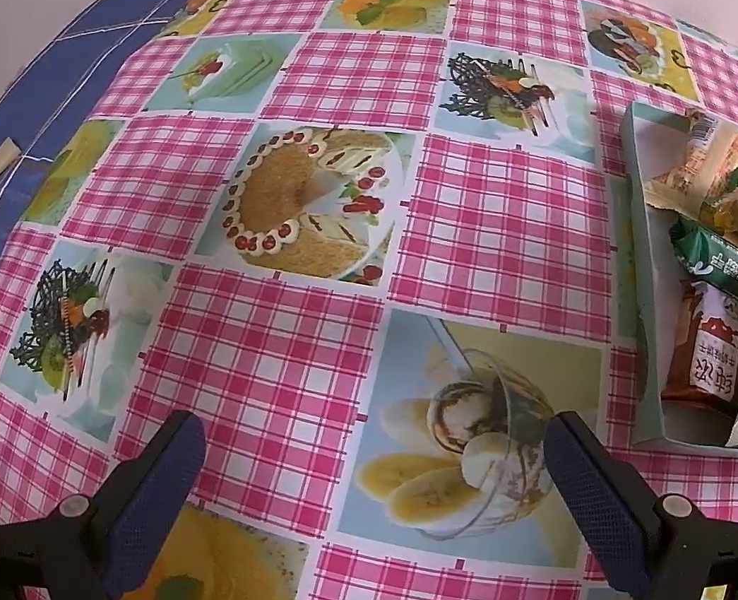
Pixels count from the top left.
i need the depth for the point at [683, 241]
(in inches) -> Looks like 7.3 in.
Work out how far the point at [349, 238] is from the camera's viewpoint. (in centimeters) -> Close to 24.2 cm.
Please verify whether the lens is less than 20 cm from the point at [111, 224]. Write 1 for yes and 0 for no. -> 0
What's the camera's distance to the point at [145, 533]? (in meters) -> The point at [145, 533] sits about 0.070 m away.
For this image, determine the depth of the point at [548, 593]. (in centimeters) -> The point at [548, 593] sits about 15.4 cm away.
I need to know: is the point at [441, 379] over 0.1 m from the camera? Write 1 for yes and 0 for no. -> 1
